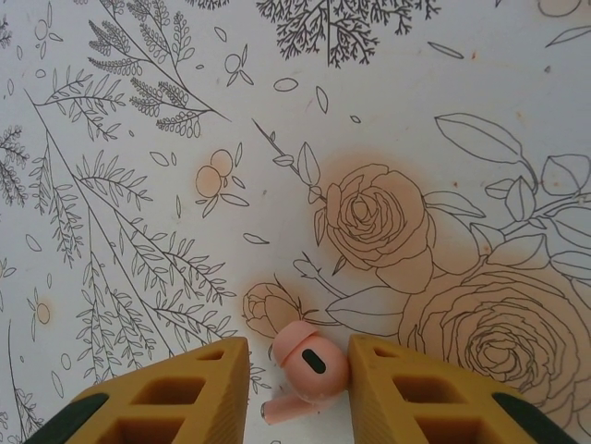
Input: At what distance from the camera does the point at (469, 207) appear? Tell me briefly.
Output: 8.4 centimeters or so.
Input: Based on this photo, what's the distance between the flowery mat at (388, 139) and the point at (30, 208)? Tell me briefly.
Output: Best guess: 14.9 centimeters.
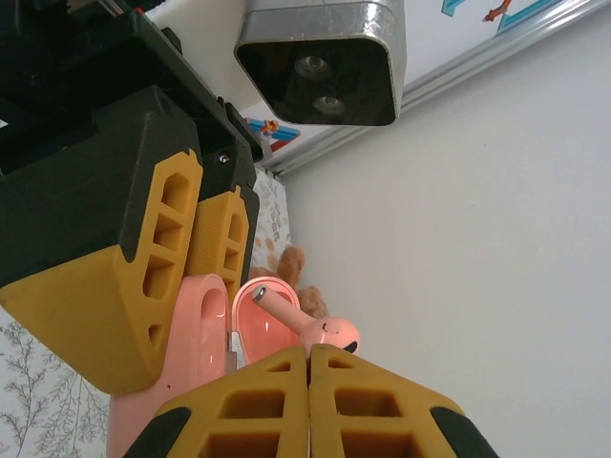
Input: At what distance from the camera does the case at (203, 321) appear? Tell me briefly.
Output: 11.2 centimeters or so.
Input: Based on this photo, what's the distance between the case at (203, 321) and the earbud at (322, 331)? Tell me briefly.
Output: Best guess: 3.7 centimeters.
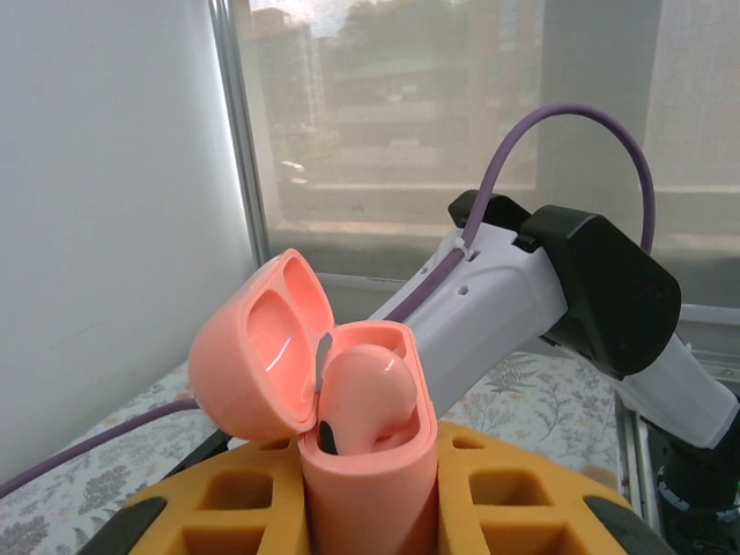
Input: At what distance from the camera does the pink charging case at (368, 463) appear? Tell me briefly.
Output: 6.0 centimeters or so.
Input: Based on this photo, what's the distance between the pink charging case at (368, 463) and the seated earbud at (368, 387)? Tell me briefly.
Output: Best guess: 1.1 centimeters.
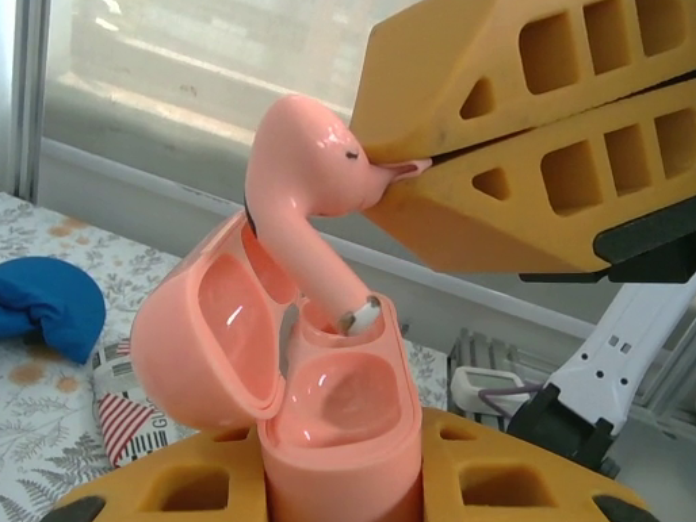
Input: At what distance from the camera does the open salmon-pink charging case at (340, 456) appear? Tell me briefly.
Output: 6.3 centimeters or so.
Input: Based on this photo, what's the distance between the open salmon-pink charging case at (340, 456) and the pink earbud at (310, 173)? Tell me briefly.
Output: Best guess: 3.4 centimeters.
